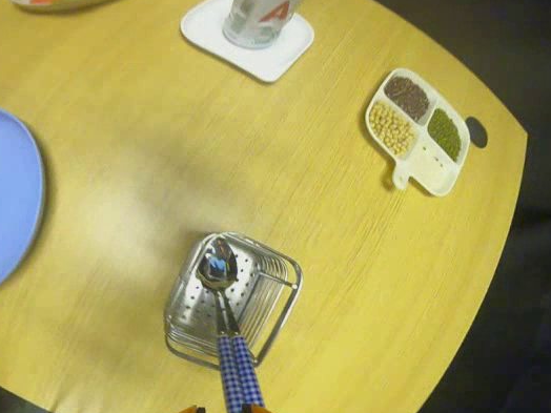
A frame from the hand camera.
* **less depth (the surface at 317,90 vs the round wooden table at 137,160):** The round wooden table at 137,160
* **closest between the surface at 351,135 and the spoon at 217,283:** The spoon at 217,283
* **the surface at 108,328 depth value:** 0.28 metres
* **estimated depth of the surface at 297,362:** 0.34 metres
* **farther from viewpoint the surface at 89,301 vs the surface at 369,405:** The surface at 369,405
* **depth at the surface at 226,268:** 0.32 metres
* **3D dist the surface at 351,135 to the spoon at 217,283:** 0.24 metres
